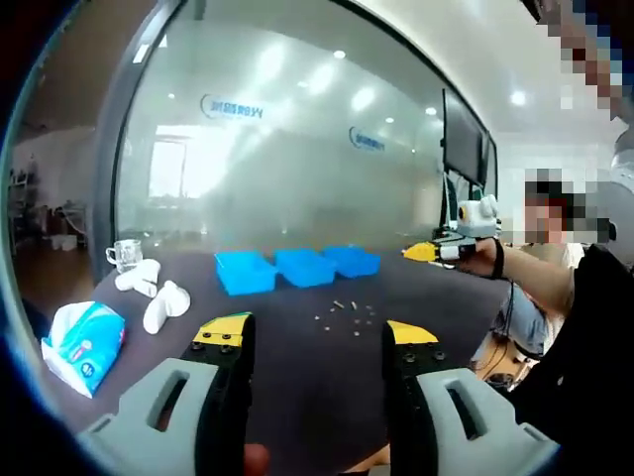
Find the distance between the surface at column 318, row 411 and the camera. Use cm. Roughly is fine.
It's roughly 16 cm from the lens.
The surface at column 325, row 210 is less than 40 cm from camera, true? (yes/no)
no
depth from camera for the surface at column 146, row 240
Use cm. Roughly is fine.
The surface at column 146, row 240 sits about 52 cm away.
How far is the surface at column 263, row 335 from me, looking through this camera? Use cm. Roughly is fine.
Approximately 29 cm.
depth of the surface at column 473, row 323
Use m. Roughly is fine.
It's 0.32 m away.
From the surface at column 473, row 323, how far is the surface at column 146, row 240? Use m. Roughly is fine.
I'd say 0.94 m.
